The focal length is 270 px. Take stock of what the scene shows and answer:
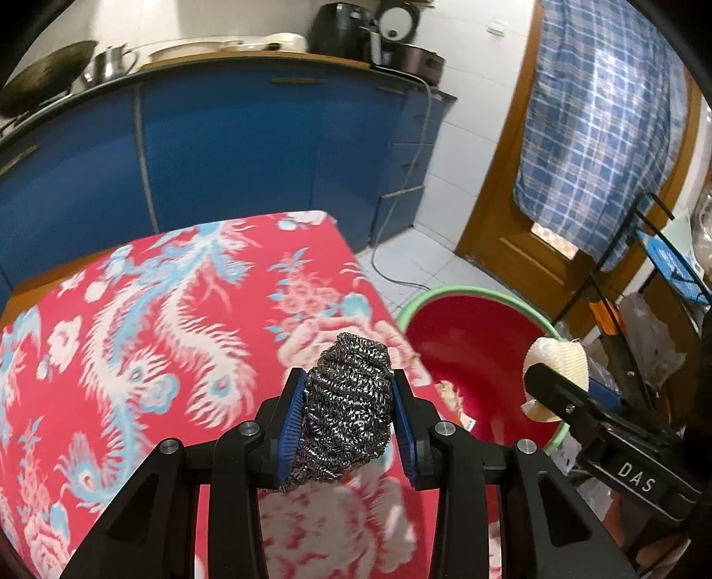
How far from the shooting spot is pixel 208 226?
12.49 inches

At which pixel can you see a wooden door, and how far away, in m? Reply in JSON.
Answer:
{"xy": [524, 240], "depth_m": 1.099}

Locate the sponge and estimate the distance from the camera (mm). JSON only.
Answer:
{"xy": [558, 361], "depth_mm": 119}

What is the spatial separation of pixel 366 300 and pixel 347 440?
0.623 feet

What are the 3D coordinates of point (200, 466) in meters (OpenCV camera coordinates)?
(-0.044, 0.047, 0.061)

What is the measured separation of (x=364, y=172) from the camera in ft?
2.973

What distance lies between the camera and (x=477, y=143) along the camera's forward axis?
3.347 ft

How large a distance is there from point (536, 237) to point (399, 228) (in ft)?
2.336

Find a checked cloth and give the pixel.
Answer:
[601, 124]

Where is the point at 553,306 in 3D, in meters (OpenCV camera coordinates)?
(1.039, 0.011, 1.121)

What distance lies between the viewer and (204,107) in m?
0.383

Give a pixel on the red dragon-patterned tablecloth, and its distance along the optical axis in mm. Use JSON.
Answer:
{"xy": [147, 339], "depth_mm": 197}

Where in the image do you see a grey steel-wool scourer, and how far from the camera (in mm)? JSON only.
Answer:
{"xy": [348, 401], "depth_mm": 96}

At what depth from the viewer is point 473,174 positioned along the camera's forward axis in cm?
112.2

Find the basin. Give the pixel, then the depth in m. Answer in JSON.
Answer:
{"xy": [471, 343], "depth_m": 0.411}

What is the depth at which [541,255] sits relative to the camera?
1070mm

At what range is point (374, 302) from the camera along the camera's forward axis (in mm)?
269

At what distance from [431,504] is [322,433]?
0.407 ft

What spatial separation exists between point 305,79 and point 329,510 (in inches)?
30.03

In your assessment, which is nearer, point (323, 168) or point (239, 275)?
point (239, 275)

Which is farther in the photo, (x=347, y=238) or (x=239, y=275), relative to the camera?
(x=347, y=238)

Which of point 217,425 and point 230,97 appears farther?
point 230,97

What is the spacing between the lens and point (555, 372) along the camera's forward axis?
11.6 centimetres
